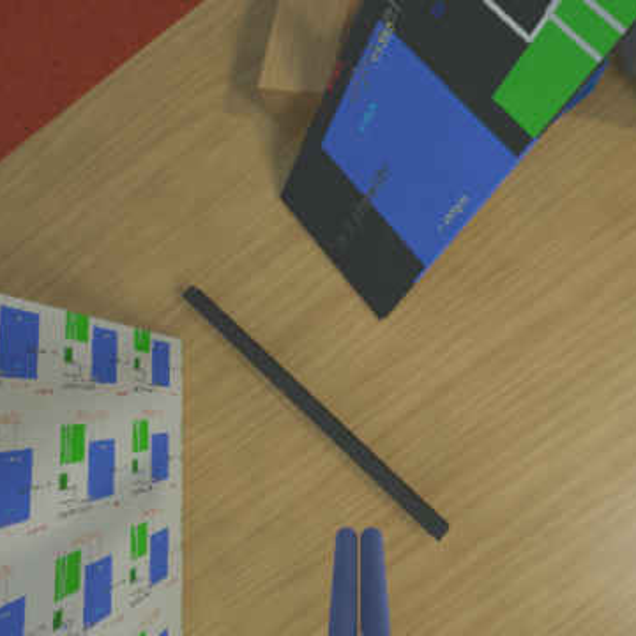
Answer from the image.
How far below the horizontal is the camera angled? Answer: approx. 75°
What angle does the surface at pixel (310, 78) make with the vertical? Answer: approx. 90°
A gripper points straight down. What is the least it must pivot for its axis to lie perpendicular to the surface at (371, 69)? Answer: approx. 48°
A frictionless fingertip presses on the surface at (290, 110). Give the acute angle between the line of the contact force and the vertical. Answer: approx. 90°
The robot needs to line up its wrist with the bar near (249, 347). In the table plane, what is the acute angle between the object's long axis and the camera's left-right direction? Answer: approx. 43°
